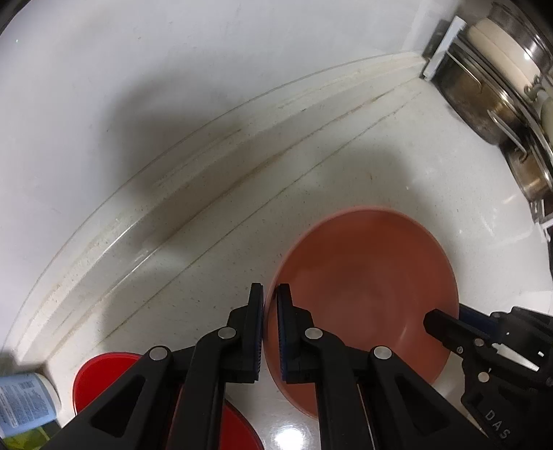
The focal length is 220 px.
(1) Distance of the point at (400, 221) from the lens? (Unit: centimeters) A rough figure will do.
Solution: 12 centimeters.
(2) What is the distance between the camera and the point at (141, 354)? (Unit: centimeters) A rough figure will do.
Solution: 12 centimeters.
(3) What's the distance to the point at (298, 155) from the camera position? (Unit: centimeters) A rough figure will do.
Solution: 19 centimeters.
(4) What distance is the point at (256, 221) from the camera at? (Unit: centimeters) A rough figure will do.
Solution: 16 centimeters.
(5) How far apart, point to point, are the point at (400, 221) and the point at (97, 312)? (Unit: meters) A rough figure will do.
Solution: 0.23 meters.
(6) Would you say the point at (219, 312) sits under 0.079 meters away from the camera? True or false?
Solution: False.
